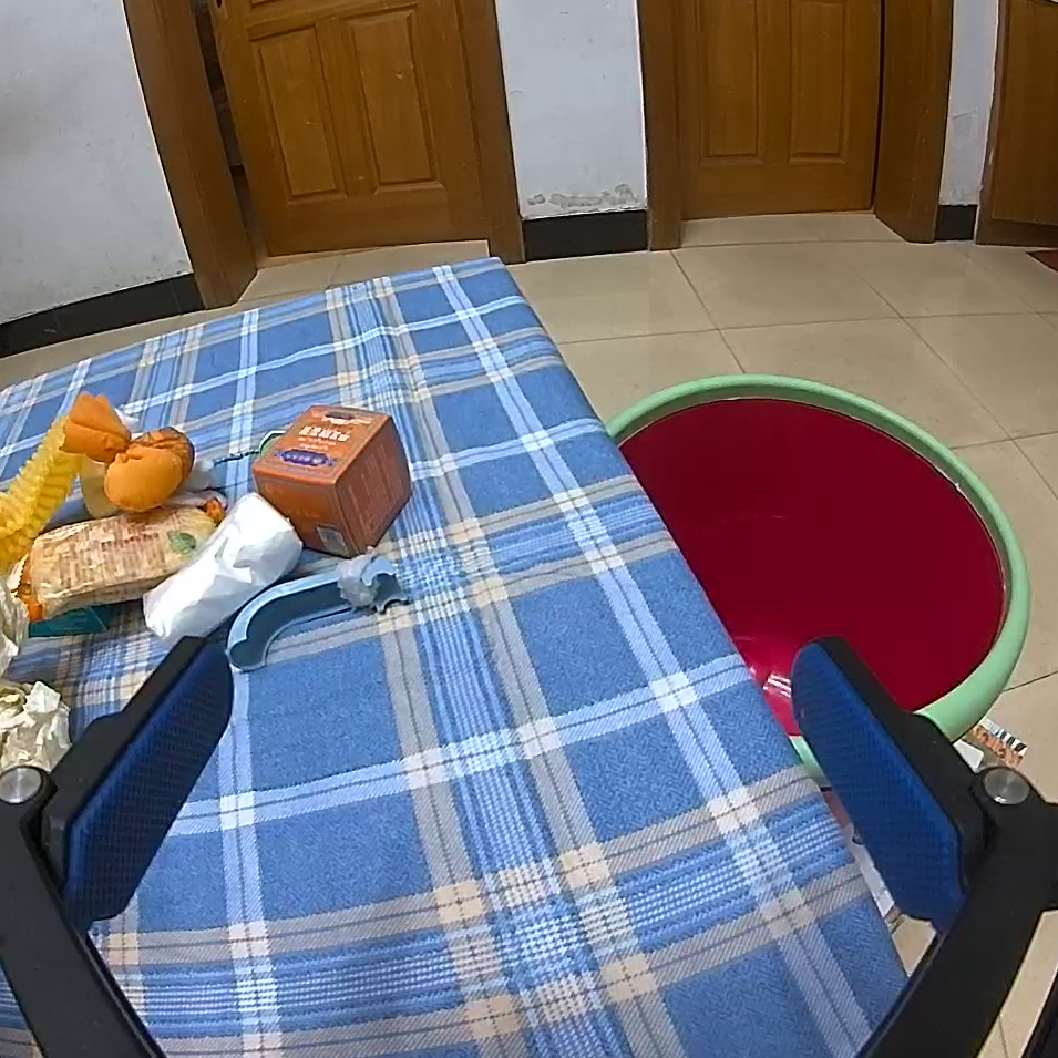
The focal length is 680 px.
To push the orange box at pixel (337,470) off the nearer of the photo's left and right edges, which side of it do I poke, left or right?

right

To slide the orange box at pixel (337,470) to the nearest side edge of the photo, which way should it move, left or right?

left

